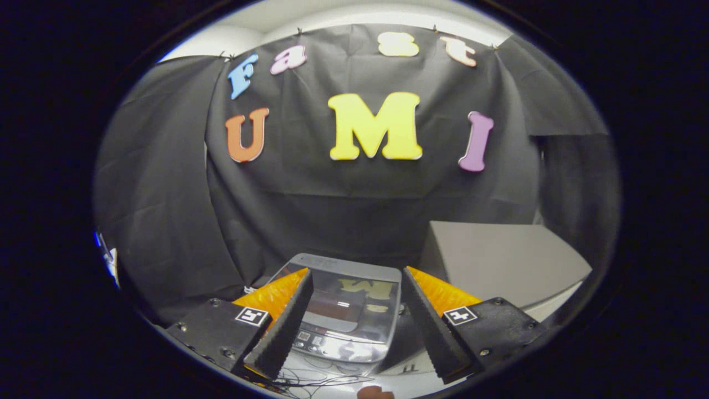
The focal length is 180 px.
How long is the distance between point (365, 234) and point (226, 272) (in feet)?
3.120

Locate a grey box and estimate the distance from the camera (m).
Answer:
(498, 266), 0.193 m

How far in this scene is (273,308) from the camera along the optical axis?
0.077m

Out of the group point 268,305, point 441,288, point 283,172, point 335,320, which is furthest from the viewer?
point 283,172

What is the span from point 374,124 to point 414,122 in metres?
0.149

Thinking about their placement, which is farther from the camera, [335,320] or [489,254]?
[335,320]

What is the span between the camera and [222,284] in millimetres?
761

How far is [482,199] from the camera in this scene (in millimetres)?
608

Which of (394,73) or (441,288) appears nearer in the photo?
(441,288)

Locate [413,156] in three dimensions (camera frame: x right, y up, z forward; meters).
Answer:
(0.199, 0.192, 0.620)

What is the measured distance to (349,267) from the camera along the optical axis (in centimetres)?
48.3

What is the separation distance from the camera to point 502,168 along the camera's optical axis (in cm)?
54.5

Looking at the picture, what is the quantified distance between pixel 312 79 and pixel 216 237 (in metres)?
1.118

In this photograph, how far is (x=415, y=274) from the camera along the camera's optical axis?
0.439 feet

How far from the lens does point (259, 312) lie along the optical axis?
0.211 ft

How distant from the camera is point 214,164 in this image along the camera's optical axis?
0.834m

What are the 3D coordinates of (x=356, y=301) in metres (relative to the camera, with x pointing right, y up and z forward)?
(-0.007, -0.296, 0.397)

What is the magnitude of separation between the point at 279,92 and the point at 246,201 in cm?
68.3
